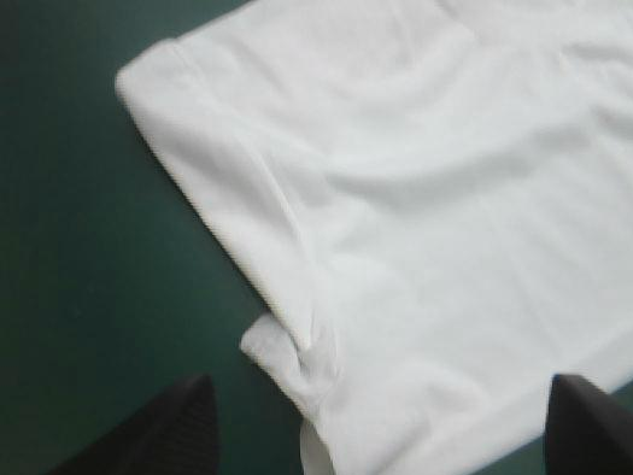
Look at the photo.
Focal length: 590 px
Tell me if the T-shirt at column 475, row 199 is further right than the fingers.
yes
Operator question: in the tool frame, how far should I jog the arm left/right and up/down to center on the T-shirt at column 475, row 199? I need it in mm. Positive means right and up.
59, -23
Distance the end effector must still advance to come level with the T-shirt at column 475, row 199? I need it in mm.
254
